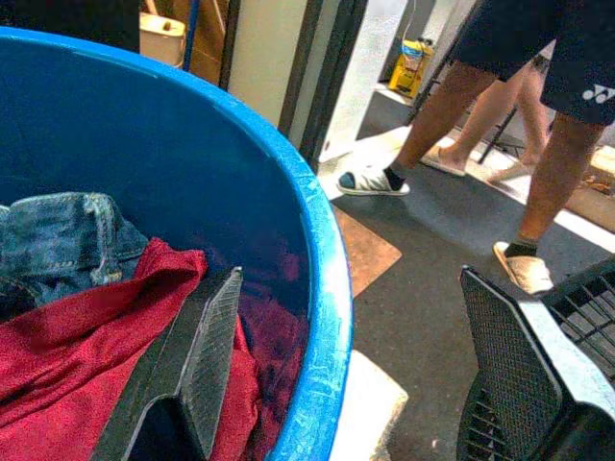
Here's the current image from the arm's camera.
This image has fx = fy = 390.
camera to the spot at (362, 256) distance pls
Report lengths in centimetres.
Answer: It's 100.0 centimetres away.
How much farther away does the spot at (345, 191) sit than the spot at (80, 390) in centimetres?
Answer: 105.3 centimetres more distance.
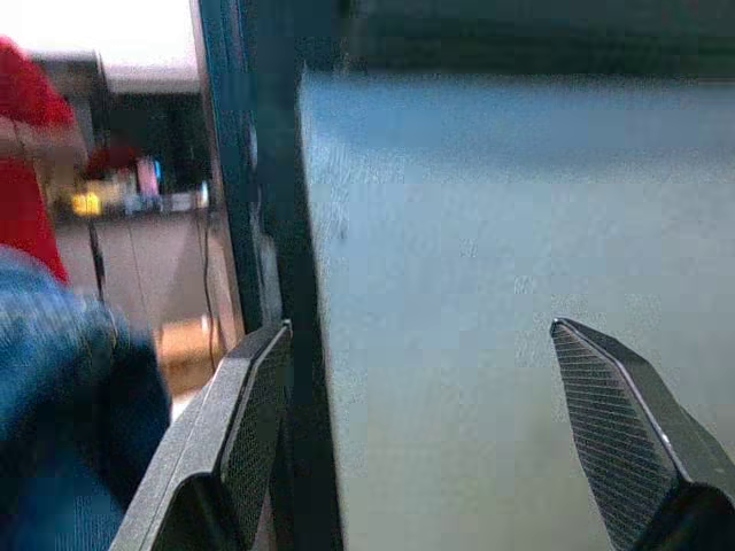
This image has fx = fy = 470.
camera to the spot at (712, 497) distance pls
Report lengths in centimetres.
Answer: It's 6.5 centimetres away.
